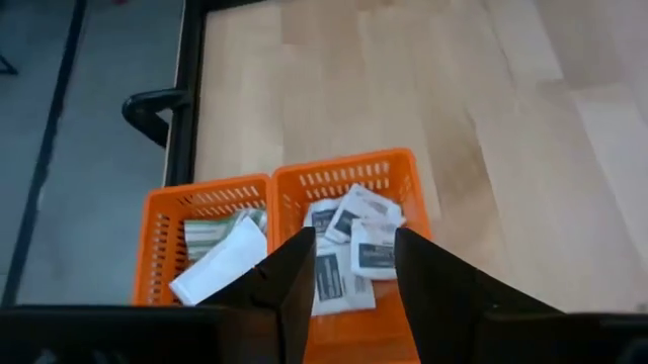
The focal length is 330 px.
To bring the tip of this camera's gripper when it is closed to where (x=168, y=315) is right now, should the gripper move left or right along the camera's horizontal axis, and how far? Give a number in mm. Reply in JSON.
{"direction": "left", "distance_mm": 27}

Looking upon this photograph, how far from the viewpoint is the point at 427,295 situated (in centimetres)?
7.8

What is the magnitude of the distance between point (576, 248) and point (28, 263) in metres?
1.709

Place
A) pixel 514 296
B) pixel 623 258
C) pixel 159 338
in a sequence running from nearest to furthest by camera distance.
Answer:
pixel 159 338 → pixel 514 296 → pixel 623 258

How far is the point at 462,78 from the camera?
32.8 cm

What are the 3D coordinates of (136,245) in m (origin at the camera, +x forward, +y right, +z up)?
(1.215, -0.712, -0.223)

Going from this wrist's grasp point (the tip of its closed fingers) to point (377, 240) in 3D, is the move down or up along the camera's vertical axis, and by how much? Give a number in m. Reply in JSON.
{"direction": "down", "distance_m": 0.026}

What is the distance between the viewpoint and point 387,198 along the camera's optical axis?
11.40 inches

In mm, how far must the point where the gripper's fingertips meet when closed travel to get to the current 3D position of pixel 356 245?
161

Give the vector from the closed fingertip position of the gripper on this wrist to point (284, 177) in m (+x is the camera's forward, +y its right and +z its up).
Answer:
(0.156, -0.045, 0.026)

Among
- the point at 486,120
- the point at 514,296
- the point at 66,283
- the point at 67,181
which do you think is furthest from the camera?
the point at 67,181

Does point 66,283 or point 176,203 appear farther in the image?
point 66,283

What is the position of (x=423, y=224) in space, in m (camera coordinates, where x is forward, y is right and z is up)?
(0.234, 0.069, -0.028)

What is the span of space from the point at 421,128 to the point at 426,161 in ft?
0.113

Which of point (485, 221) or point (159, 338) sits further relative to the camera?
point (485, 221)

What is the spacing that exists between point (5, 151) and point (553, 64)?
2040mm

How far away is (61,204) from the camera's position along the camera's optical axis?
1.330 meters

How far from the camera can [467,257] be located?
271 mm

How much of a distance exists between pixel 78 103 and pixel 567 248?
74.06 inches

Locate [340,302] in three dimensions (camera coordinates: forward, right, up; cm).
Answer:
(26.6, 1.1, -9.5)

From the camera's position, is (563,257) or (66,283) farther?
(66,283)

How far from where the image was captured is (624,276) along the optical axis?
0.246 meters

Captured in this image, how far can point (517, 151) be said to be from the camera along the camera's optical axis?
0.963ft

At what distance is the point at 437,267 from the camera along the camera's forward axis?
0.247ft

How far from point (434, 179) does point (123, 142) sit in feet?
4.805

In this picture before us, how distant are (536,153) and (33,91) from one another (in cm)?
210.5

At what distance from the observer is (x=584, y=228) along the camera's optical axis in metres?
0.263
